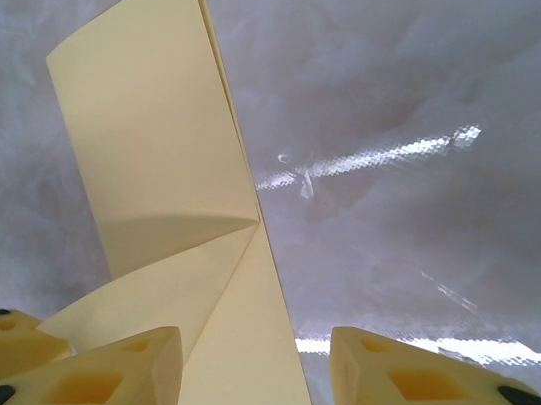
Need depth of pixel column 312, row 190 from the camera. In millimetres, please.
~136 mm.
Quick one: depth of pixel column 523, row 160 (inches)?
~4.1 in.
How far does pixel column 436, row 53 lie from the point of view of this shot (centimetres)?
~11.0 cm.
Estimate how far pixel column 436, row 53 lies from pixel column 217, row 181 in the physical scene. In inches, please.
~3.4 in.
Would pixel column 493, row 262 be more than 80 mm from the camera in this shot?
Yes.
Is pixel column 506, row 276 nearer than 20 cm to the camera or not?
Yes.
